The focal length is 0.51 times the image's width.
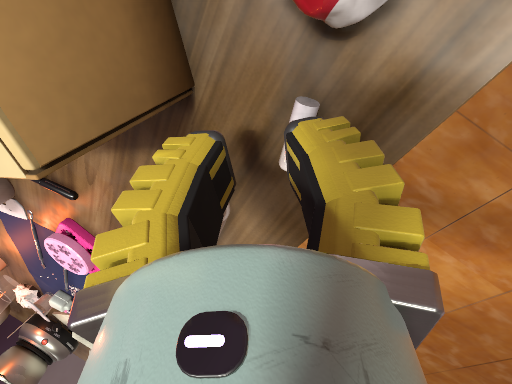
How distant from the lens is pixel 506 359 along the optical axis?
1.257m

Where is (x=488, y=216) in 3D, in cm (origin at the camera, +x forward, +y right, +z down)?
(90.7, 78.1, 8.2)

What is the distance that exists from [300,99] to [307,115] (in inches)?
0.40

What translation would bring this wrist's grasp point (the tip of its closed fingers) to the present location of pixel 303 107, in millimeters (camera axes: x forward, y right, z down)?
(22, 24, -34)

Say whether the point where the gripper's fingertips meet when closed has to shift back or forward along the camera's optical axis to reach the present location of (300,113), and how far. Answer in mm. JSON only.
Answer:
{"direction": "forward", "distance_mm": 24}

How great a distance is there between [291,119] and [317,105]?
0.015 meters

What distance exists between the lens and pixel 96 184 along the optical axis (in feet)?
0.873

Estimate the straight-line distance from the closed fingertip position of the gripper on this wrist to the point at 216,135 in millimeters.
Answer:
23

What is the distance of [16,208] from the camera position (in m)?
0.356

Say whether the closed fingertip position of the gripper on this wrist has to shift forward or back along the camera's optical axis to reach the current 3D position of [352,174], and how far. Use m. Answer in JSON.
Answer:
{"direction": "back", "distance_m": 0.037}

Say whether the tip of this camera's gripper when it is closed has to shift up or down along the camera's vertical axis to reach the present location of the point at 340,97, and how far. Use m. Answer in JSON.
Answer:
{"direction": "up", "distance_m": 0.040}

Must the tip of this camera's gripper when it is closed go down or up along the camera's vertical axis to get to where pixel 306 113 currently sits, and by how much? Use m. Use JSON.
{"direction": "up", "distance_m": 0.031}

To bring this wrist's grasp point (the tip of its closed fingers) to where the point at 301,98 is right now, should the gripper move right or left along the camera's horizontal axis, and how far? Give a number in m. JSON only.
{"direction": "right", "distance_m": 0.024}

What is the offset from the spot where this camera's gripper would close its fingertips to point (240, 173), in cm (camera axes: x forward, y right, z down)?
(7.8, -1.2, -0.3)

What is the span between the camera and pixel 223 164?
116mm

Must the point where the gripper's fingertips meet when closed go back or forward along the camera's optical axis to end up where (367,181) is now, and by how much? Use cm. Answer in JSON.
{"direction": "back", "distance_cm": 4.0}

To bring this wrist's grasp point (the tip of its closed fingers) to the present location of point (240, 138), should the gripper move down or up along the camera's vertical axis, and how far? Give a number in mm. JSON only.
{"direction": "up", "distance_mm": 25}

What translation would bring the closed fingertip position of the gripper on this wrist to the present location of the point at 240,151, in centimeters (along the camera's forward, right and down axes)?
(6.7, -1.1, -1.8)

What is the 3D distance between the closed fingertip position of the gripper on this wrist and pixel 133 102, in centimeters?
6.6
